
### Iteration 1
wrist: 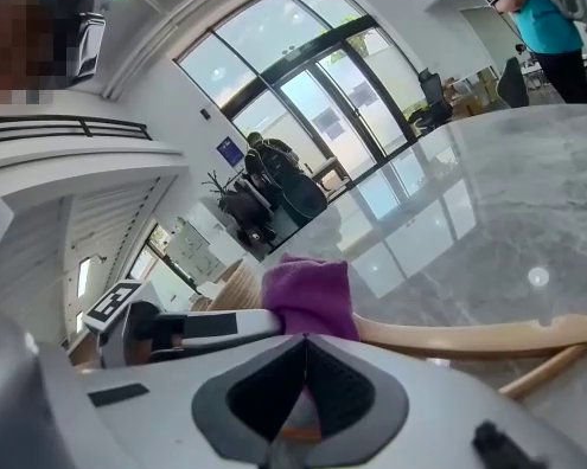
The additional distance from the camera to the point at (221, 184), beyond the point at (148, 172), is 0.89 m.
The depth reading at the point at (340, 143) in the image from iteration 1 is 3.15 m.

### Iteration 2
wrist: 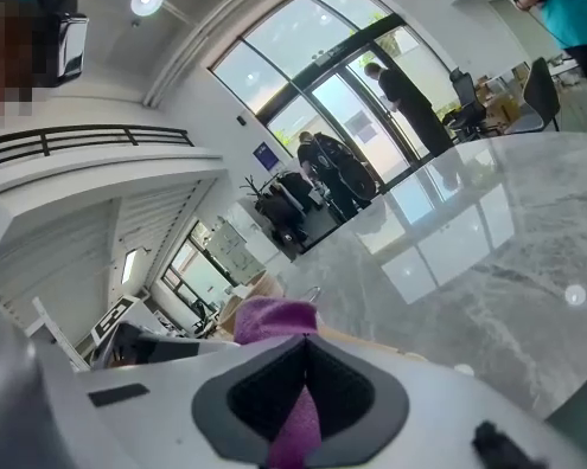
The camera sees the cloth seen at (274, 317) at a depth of 0.15 m.
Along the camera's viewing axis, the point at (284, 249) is 3.23 m out.
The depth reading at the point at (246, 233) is 3.32 m.
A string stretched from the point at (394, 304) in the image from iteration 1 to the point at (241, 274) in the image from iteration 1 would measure 0.27 m.
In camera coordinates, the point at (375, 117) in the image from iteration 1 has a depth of 2.93 m.
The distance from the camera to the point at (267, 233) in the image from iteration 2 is 3.22 m.
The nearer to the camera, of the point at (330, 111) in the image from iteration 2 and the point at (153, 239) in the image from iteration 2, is the point at (330, 111) in the image from iteration 2.
